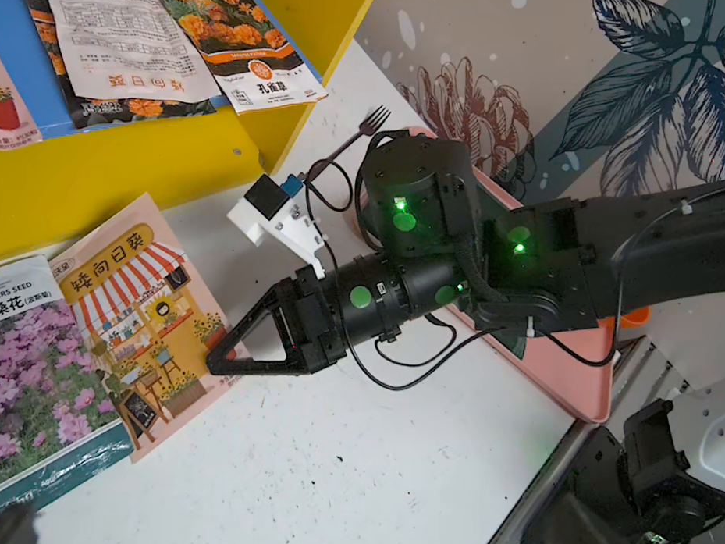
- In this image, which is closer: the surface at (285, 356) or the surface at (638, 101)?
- The surface at (285, 356).
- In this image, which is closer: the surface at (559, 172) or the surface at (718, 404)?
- The surface at (718, 404).
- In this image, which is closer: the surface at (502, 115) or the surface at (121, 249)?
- The surface at (121, 249).
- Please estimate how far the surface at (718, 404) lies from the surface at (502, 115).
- 51.8 cm.
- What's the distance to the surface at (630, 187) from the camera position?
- 78.1 cm.
